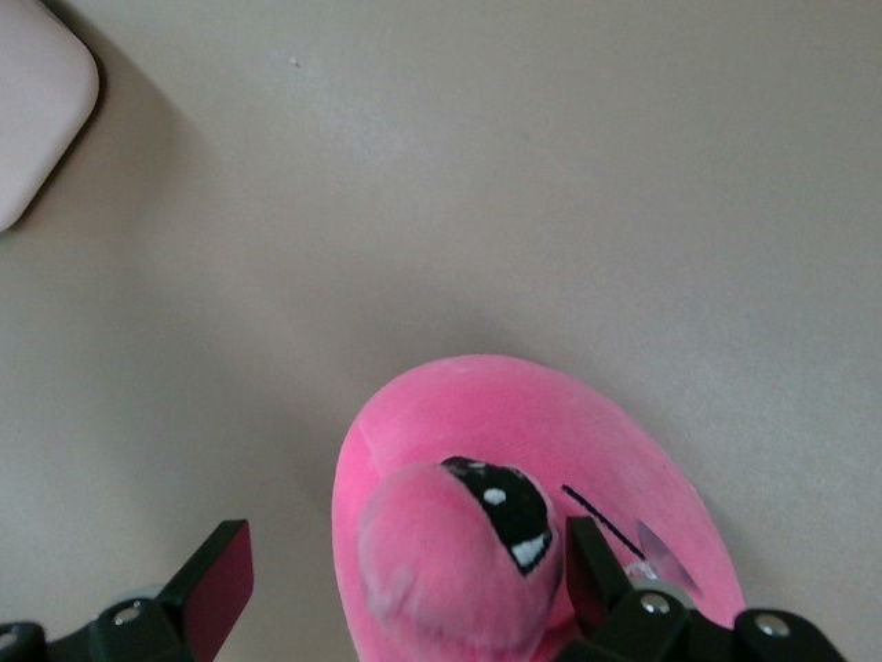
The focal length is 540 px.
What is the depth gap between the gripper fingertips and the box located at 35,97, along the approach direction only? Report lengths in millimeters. 263 mm
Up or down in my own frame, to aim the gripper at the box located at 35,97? up
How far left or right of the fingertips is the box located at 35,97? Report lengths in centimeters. 29 cm left
